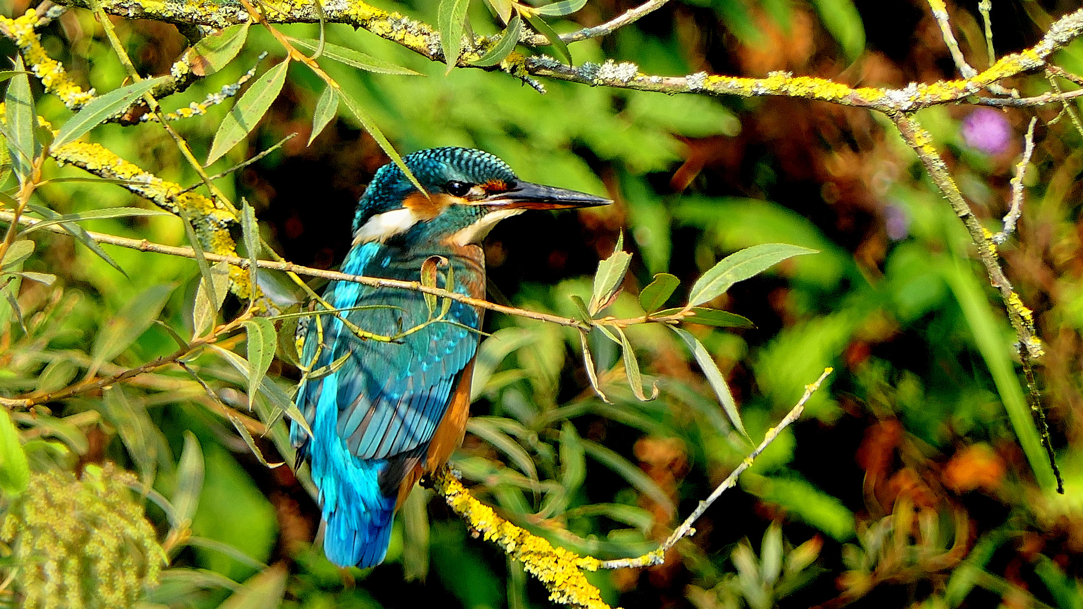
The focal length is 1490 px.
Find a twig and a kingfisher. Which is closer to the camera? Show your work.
Twig: at (720, 487), depth ~ 38.4 cm
Kingfisher: at (407, 342), depth ~ 49.9 cm
Compare the depths: 38.4 < 49.9
Closer: twig
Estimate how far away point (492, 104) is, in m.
0.511
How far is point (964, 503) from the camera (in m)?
0.594
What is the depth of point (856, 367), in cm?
57.8
